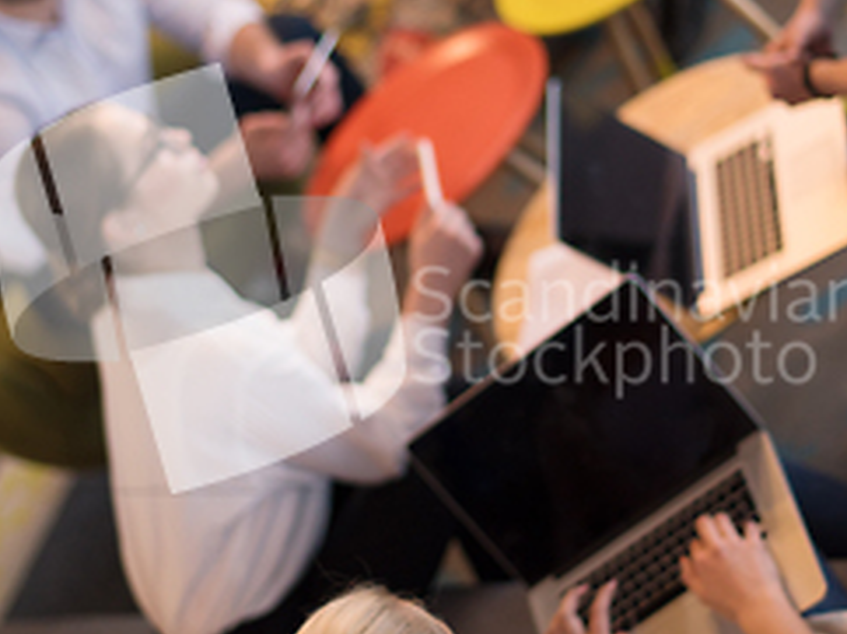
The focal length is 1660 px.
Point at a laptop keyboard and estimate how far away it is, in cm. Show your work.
Position in the image: (666, 551)
Edges: (582, 614), (743, 481)
Apparent size = √((743 - 582)² + (614 - 481)²) = 209 px
Real size ≈ 20.3 cm
Distance = focal length · real size / apparent size = 1660 · 20.3 / 209 = 161.2 cm
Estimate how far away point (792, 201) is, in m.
1.84
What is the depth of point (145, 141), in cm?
141.8
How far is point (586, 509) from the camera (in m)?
1.66
